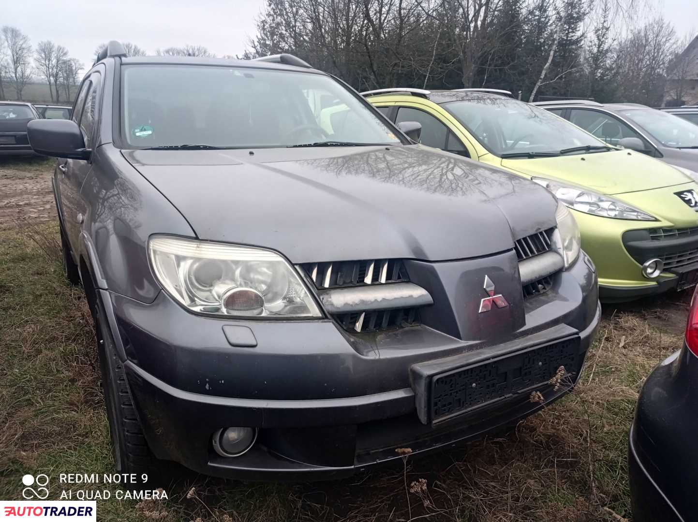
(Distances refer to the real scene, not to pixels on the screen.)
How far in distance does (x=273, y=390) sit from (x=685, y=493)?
993 millimetres

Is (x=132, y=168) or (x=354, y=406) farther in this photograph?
(x=132, y=168)

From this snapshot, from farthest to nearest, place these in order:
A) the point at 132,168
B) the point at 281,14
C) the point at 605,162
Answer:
the point at 281,14, the point at 605,162, the point at 132,168

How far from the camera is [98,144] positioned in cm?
223

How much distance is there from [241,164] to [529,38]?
18.8 metres

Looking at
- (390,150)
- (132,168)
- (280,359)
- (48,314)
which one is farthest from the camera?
(48,314)

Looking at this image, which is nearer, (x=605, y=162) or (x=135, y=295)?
(x=135, y=295)

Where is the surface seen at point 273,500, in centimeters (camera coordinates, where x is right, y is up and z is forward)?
(-27, -85, 180)

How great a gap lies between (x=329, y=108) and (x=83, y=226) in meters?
1.53

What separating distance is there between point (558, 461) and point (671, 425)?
0.89 meters

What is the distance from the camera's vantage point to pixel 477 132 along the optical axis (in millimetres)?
4219

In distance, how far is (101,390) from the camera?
2.41 m

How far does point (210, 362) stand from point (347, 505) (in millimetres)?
854

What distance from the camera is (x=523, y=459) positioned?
2027 millimetres

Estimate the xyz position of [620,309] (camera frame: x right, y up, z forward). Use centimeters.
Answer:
(190, -34, 355)

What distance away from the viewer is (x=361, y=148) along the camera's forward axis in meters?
2.59

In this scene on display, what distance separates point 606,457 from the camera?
2.03 metres

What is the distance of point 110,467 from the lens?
6.31 feet

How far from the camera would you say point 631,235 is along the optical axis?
3.18m

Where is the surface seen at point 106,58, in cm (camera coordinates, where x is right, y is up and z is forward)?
(-145, 121, 303)

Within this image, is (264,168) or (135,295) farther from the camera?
(264,168)

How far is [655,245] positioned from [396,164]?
1985 millimetres

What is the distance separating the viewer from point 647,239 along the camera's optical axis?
3.19m
